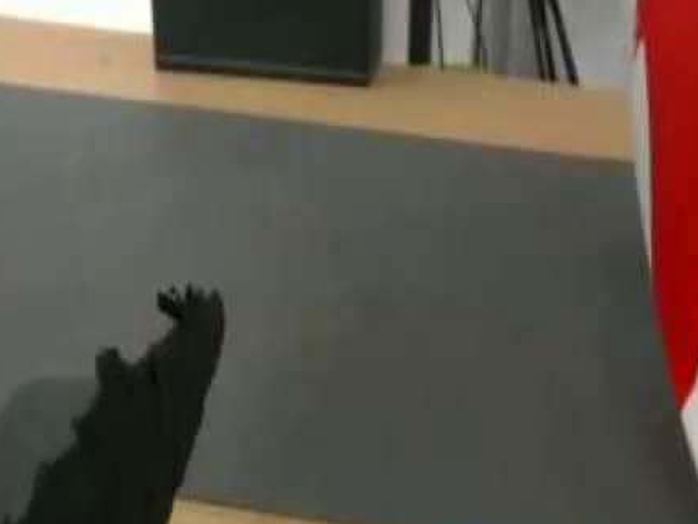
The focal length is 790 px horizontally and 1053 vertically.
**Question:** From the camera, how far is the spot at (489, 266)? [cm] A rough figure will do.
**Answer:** 45 centimetres or so.

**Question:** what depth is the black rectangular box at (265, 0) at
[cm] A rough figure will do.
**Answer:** About 76 centimetres.

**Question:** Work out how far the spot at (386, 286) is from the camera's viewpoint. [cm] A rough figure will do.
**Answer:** About 43 centimetres from the camera.

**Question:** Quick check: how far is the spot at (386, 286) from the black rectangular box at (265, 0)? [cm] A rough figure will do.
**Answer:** 39 centimetres or so.

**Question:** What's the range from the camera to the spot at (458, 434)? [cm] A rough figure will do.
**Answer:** Somewhere near 31 centimetres.

